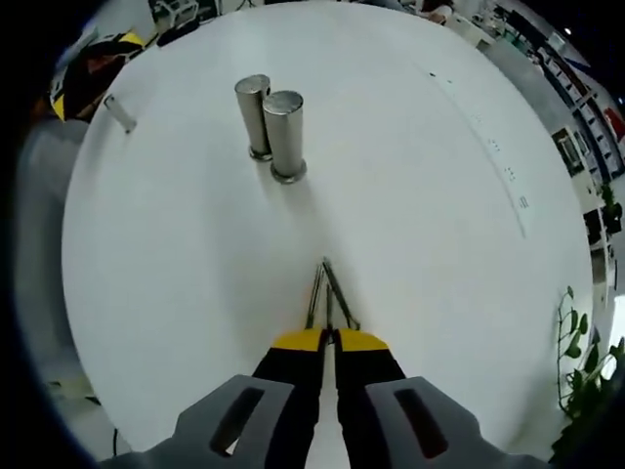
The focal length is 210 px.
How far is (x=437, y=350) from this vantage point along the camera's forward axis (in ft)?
0.408

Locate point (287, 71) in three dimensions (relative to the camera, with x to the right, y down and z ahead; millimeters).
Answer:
(-38, -185, 172)

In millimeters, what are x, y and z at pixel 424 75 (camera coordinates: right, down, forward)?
(147, -234, 201)

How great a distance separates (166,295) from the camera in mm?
115

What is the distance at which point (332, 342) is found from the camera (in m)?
0.118

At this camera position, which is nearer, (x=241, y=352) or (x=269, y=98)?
(x=269, y=98)

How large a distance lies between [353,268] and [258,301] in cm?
6.4

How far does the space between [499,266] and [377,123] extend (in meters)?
0.180

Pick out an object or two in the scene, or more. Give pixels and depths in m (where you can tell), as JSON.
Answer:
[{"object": "single pin", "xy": [119, 113]}, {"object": "cotter pins", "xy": [331, 293], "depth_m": 0.127}]

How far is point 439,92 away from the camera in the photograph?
0.636 ft

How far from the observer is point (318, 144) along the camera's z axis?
0.151 m

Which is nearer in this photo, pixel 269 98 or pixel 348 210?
pixel 269 98

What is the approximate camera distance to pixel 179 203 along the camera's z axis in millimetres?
130

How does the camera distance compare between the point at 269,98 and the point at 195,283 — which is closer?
the point at 269,98

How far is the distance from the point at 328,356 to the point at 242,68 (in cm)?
29.9

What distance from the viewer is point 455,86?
0.682 feet

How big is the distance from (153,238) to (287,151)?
0.122 metres

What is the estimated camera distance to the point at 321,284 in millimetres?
128
